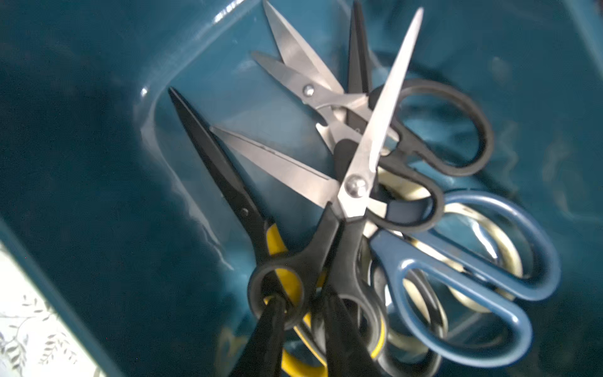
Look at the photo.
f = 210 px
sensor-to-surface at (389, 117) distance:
9 cm
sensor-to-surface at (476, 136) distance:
10 cm
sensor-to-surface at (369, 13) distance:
11 cm
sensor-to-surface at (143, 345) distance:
7 cm
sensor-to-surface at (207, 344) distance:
10 cm
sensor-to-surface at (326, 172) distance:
12 cm
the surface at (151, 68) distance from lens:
11 cm
